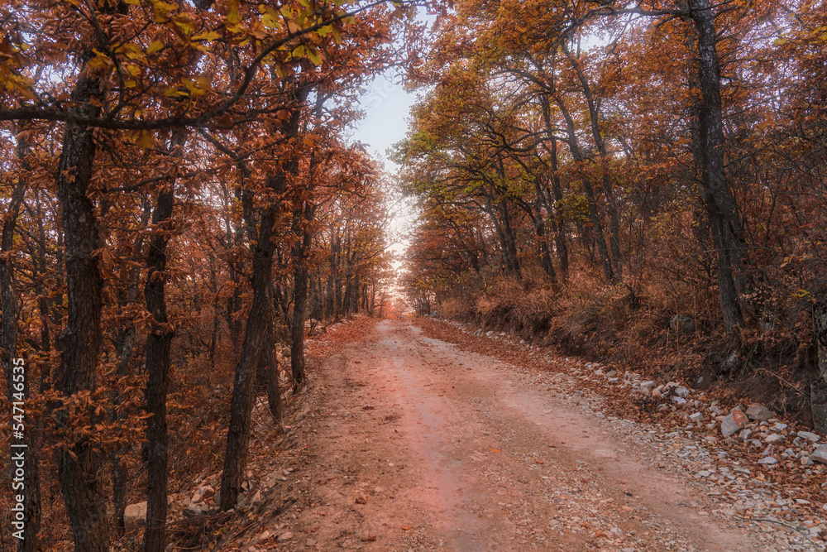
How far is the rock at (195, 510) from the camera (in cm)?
508.2
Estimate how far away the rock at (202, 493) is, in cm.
529.7
